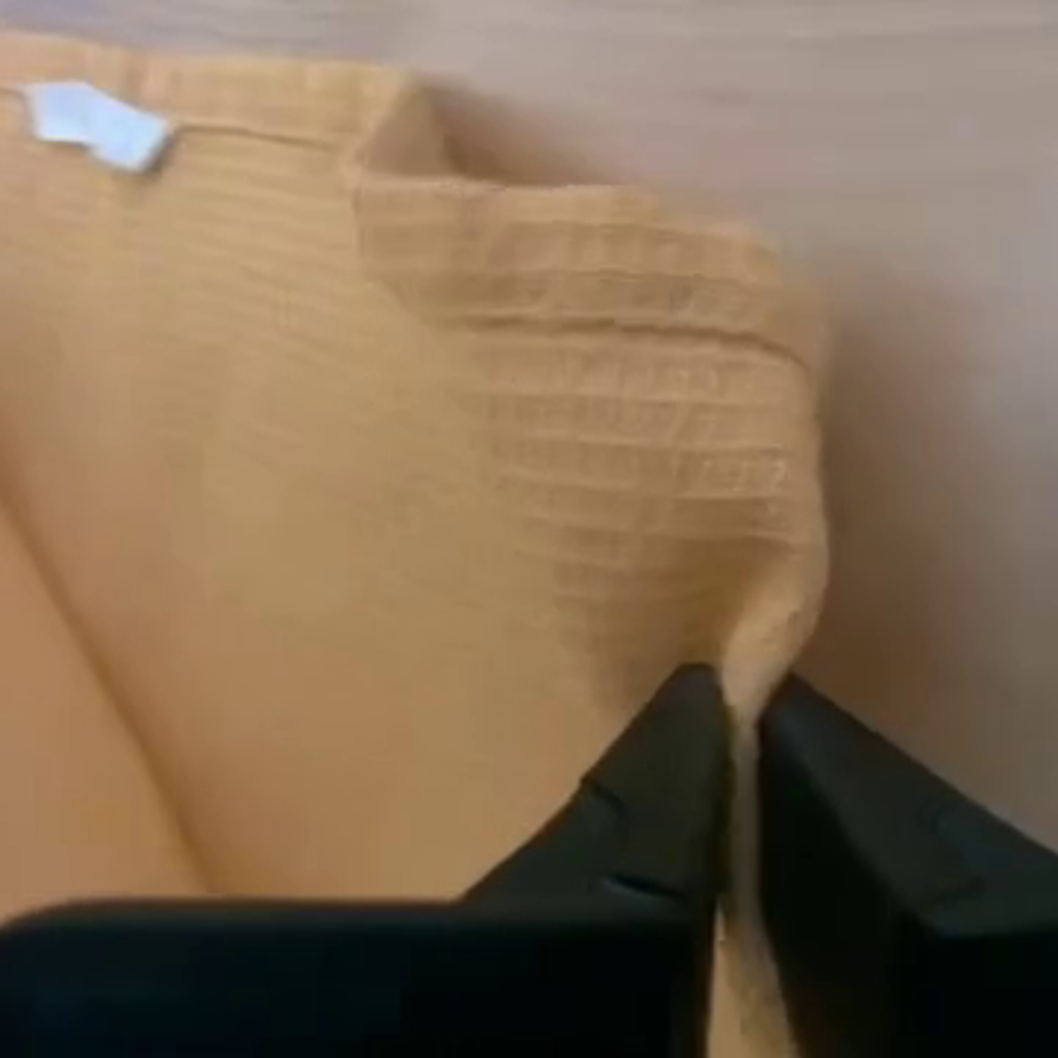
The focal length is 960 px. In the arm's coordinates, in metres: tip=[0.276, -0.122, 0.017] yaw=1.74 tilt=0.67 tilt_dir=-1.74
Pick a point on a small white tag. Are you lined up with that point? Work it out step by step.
Small white tag: at (98, 127)
Spot straight below the gripper: (832, 654)
Gap right in the picture ≈ -0.140 m
Gap up in the picture ≈ 0.083 m
Picture right, in the arm's axes = (cos(yaw), sin(yaw)) = (cos(1.74), sin(1.74)) = (-0.168, 0.986)
Picture up, in the arm's axes = (-sin(yaw), cos(yaw)) = (-0.986, -0.168)
Move = gap right × picture right + gap up × picture up = -0.140 × (-0.168, 0.986) + 0.083 × (-0.986, -0.168) = (-0.058, -0.152) m
New position = tip + move = (0.276, -0.122) + (-0.058, -0.152) = (0.218, -0.274) m
Distance to move = √((-0.058)² + (-0.152)²) = 0.163 m
Lined up (within 0.02 m)? 0.163 ≥ 0.02, so no
